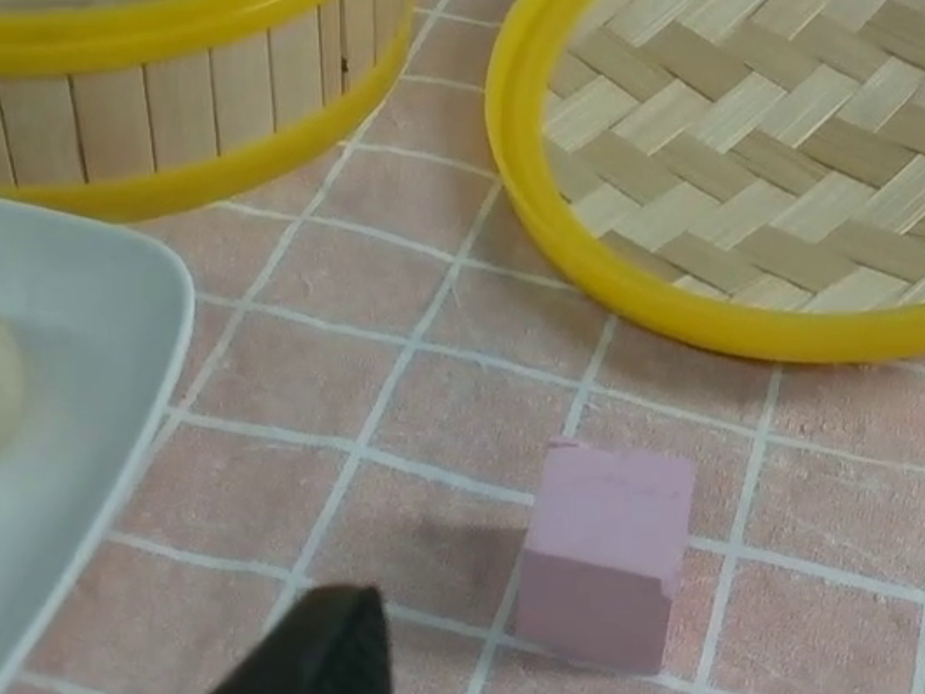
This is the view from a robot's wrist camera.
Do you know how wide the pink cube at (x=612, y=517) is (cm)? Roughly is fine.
3 cm

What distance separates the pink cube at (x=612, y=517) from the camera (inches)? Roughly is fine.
14 in

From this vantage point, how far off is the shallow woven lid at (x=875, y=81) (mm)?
492 mm

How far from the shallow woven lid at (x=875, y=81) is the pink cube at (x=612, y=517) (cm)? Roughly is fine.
20 cm

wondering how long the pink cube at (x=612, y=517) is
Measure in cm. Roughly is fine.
5 cm

